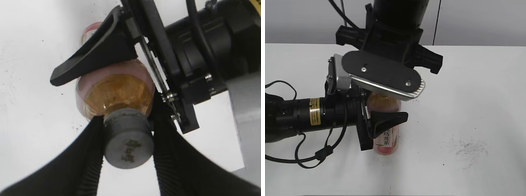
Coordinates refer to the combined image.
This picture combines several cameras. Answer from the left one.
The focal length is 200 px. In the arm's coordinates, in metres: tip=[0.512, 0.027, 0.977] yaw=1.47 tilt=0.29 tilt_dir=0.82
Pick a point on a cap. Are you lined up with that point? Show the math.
Cap: at (128, 145)
Going straight down, the gripper lands at: (129, 132)
Error right in the image ~ -0.004 m
Error up in the image ~ 0.008 m, after correcting for the viewing angle (in raw pixels, the point is below the landing spot)
Image right, in the arm's axes = (cos(yaw), sin(yaw)) = (cos(1.47), sin(1.47)) = (0.101, 0.995)
Image up, in the arm's axes = (-sin(yaw), cos(yaw)) = (-0.995, 0.101)
Move = error right * image right + error up * image up = -0.004 * (0.101, 0.995) + 0.008 * (-0.995, 0.101) = (-0.008, -0.003) m
New position = tip + move = (0.512, 0.027) + (-0.008, -0.003) = (0.504, 0.024) m
Length of the move = sqrt((-0.008)**2 + (-0.003)**2) = 0.009 m
Lined up (within 0.02 m)? 0.009 < 0.02, so yes
